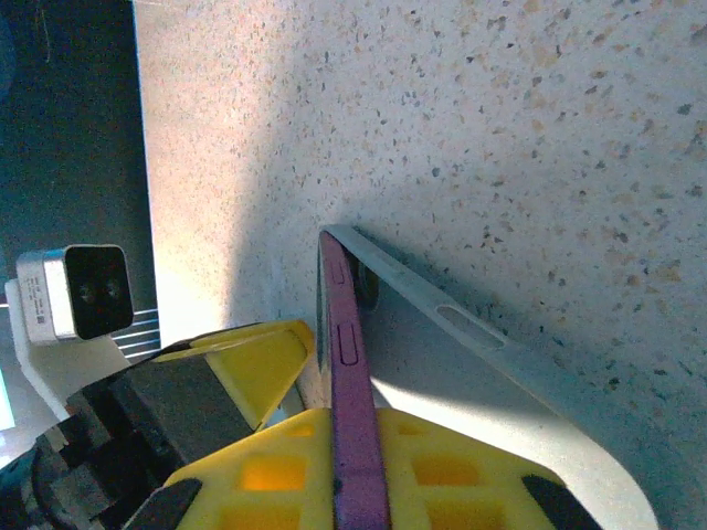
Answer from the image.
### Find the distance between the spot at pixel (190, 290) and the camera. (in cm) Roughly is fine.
44

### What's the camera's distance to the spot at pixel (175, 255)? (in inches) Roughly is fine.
19

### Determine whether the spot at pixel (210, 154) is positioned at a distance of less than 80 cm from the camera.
yes

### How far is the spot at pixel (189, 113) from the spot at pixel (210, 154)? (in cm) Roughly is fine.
6

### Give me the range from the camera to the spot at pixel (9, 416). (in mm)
623

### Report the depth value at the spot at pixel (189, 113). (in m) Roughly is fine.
0.36

